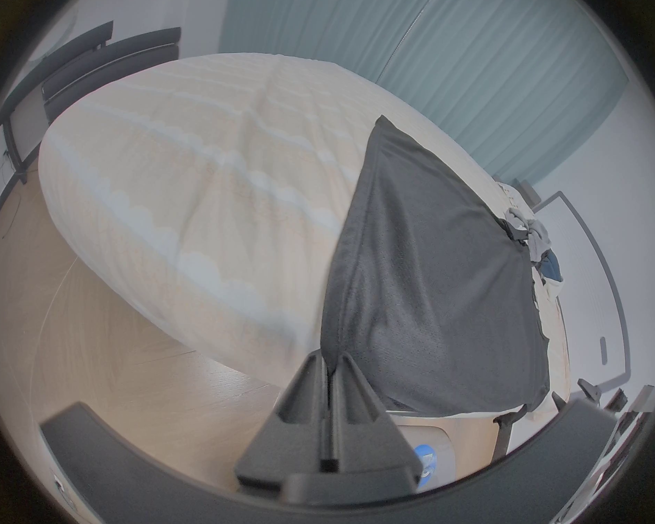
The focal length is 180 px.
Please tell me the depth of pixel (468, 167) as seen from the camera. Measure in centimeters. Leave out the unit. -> 54.0
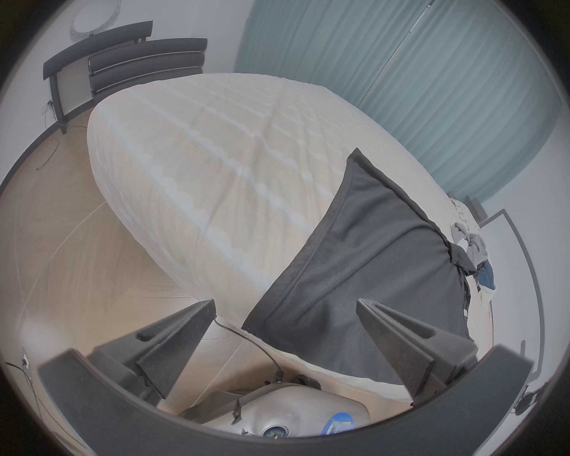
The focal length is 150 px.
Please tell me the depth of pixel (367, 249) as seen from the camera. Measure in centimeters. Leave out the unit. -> 18.2
